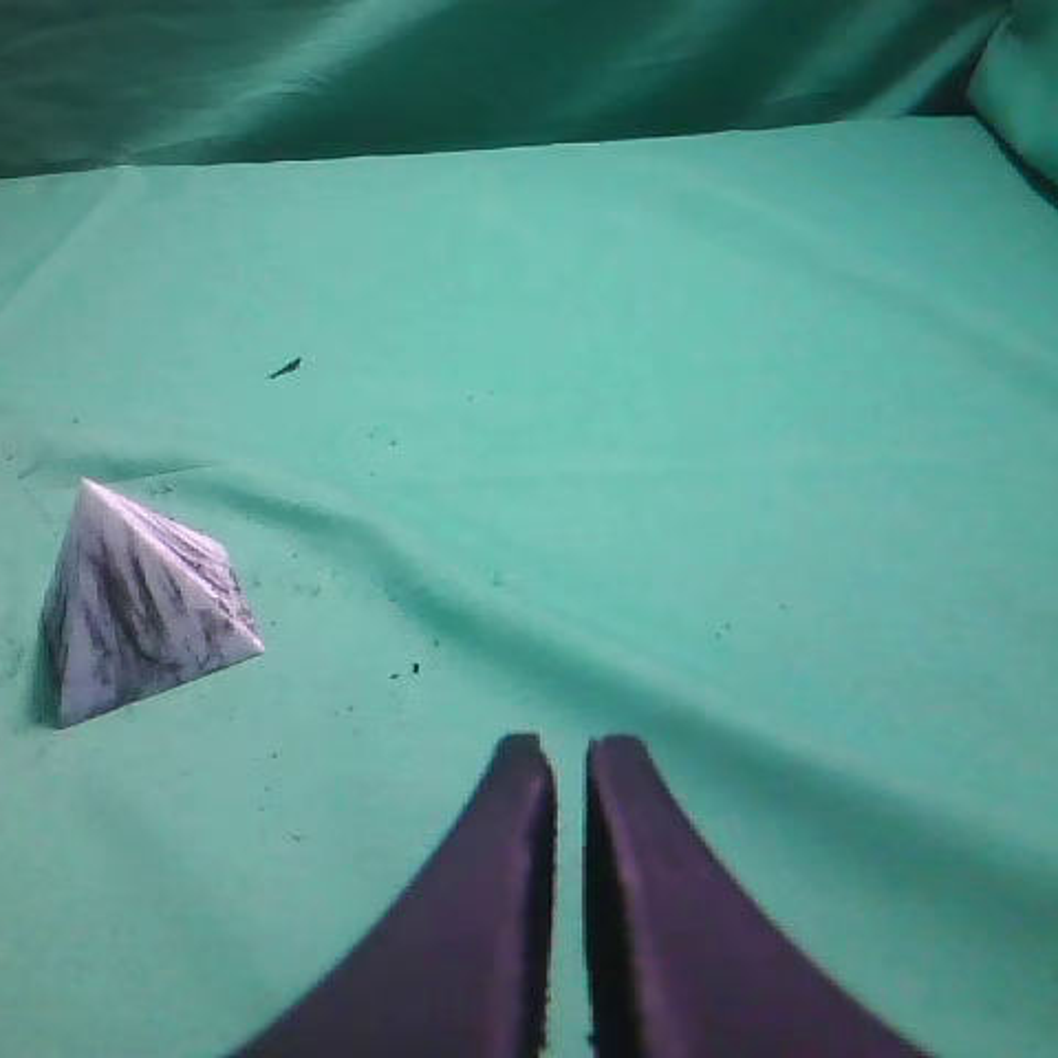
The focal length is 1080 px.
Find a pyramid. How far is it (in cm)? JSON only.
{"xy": [146, 616], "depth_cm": 32.5}
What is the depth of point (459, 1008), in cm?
6.8
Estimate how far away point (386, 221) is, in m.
0.594
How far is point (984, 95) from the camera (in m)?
0.624
